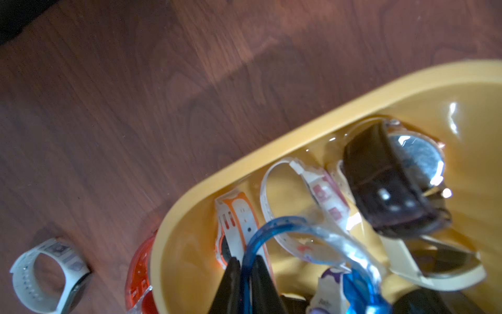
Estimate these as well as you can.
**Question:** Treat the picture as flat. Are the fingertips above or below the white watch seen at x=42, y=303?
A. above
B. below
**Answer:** A

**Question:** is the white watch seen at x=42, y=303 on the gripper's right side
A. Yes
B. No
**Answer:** B

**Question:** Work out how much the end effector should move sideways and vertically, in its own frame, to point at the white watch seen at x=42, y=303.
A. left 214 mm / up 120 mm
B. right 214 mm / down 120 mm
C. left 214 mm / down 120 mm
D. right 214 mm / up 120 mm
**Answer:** C

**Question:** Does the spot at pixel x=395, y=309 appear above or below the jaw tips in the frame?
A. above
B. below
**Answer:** B

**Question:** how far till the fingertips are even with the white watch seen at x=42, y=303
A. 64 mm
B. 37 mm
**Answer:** B

